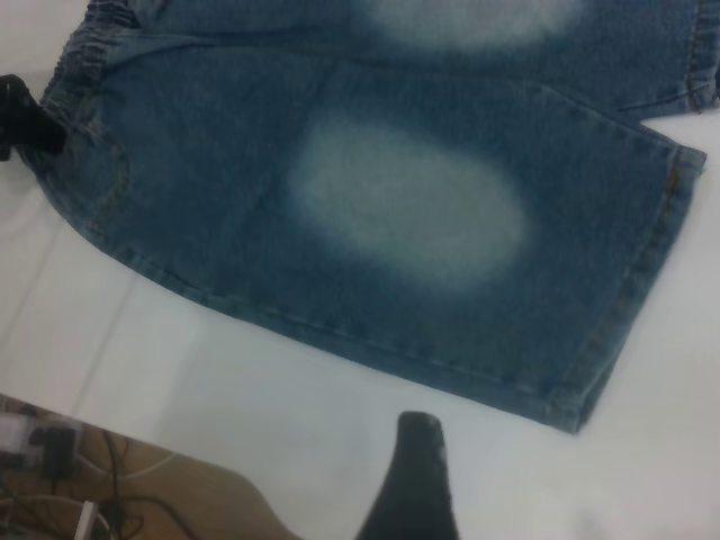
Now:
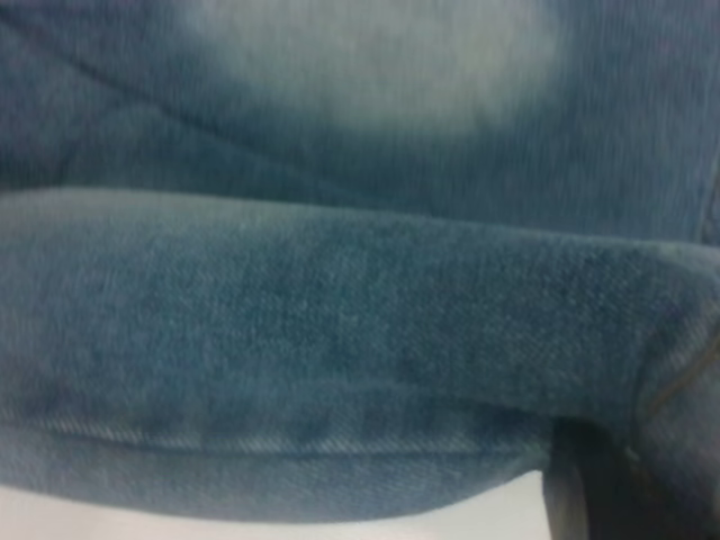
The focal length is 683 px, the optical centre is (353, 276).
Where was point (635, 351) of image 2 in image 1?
out of view
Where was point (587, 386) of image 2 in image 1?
out of view
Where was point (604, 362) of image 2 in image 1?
out of view
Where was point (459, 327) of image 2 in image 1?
out of view
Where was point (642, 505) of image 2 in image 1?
on the gripper
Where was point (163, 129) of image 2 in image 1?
[349, 70]
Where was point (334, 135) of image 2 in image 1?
[447, 51]
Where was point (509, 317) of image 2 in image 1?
out of view
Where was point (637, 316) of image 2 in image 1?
out of view
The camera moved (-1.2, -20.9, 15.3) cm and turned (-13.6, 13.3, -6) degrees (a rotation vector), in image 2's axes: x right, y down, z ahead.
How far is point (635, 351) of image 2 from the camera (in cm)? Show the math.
Same point in image 1: out of view, so can't triangulate
Depth ≈ 11.6 cm
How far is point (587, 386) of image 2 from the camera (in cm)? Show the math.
Same point in image 1: out of view, so can't triangulate
Depth ≈ 11.9 cm
